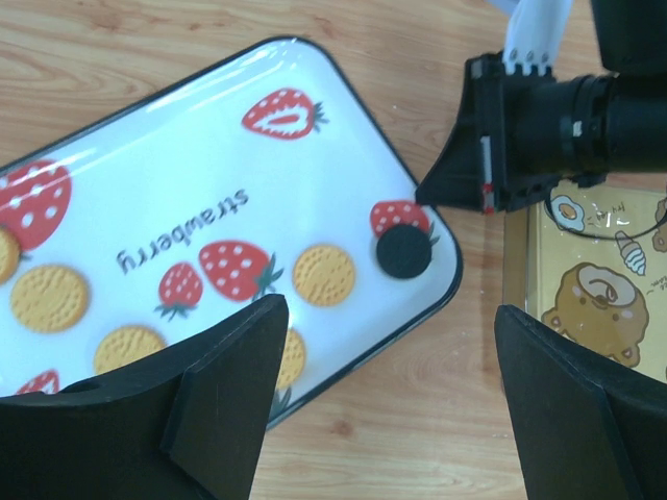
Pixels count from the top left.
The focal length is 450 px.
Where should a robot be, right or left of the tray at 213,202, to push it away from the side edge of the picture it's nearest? left
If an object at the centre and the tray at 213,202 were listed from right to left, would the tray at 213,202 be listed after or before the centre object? after
